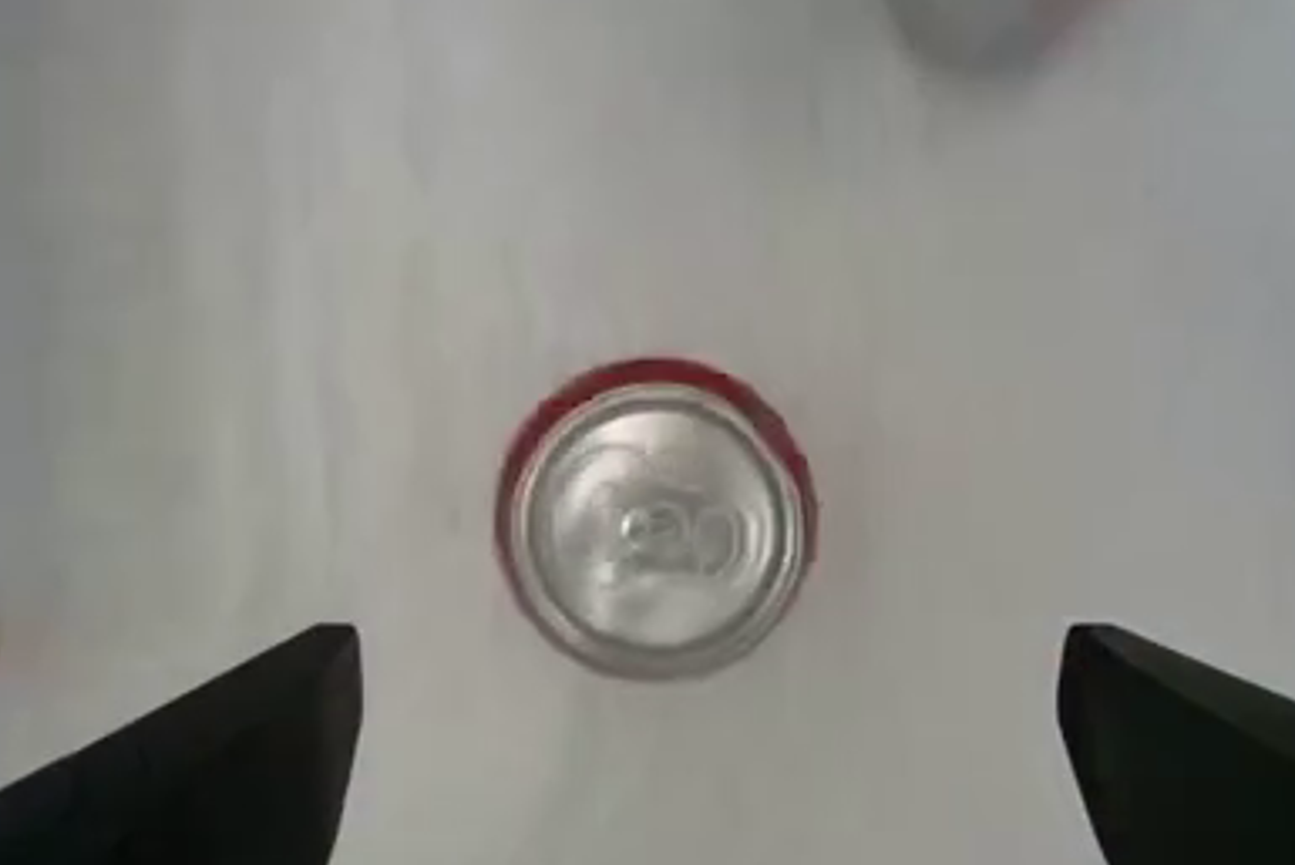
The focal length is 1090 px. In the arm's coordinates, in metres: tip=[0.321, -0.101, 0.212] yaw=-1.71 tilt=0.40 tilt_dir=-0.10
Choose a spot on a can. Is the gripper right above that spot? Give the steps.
Can: pixel (654, 489)
Where the gripper would land: (650, 578)
Error right in the picture: about 0.000 m
Error up in the picture: about 0.026 m
Picture right, in the arm's axes = (cos(yaw), sin(yaw)) = (cos(-1.71), sin(-1.71)) = (-0.139, -0.990)
Picture up, in the arm's axes = (-sin(yaw), cos(yaw)) = (0.990, -0.139)
Move = error right * picture right + error up * picture up = 0.000 * (-0.139, -0.990) + 0.026 * (0.990, -0.139) = (0.026, -0.004) m
Goal = tip + move = (0.321, -0.101) + (0.026, -0.004) = (0.347, -0.105) m
Length of the move = sqrt(0.026^2 + (-0.004)^2) = 0.026 m
Lined up (within 0.02 m)? 0.026 >= 0.02, so no
